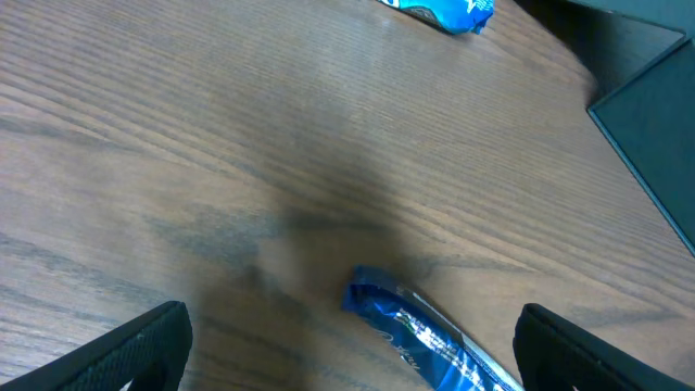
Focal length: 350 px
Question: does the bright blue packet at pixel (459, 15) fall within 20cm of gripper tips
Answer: No.

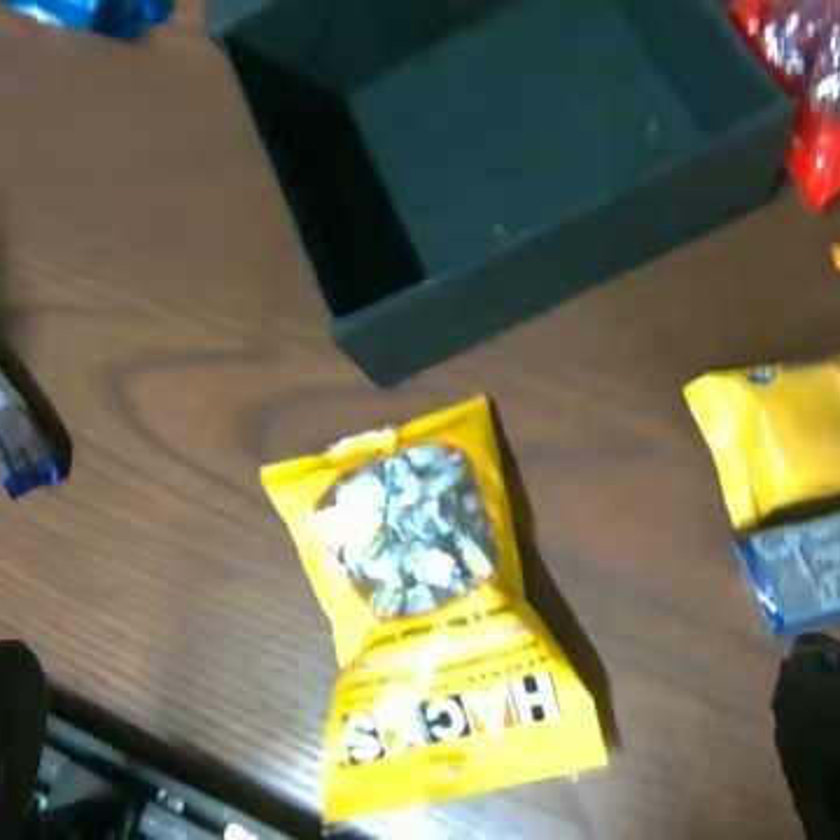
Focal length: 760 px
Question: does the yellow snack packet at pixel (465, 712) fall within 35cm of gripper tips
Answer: Yes.

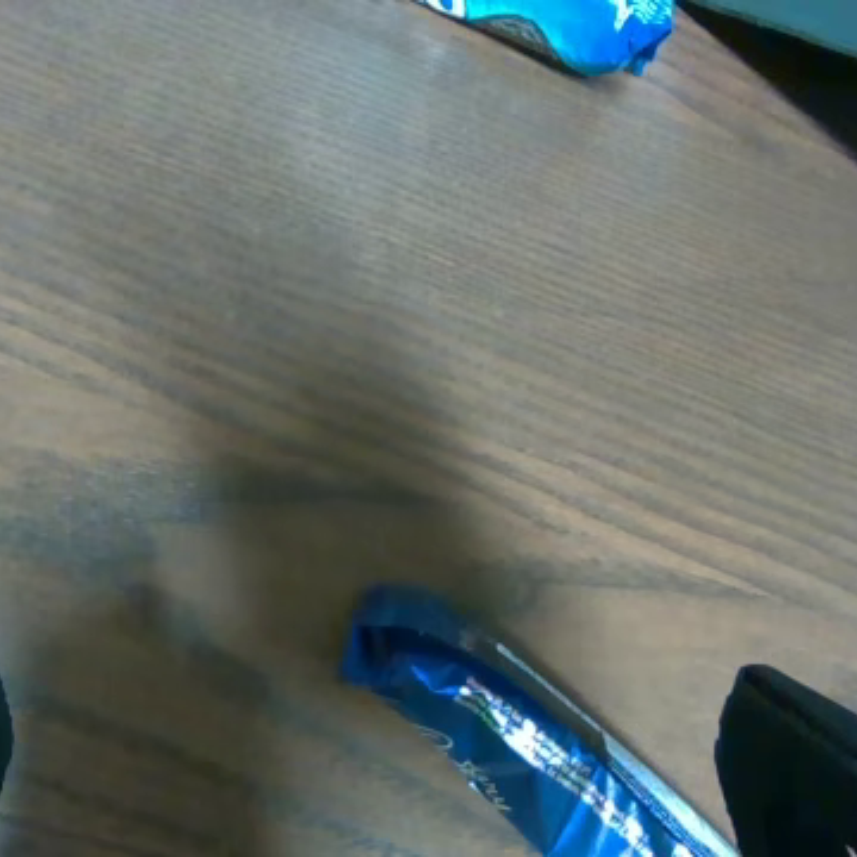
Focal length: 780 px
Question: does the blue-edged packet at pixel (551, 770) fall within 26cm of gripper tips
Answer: Yes.

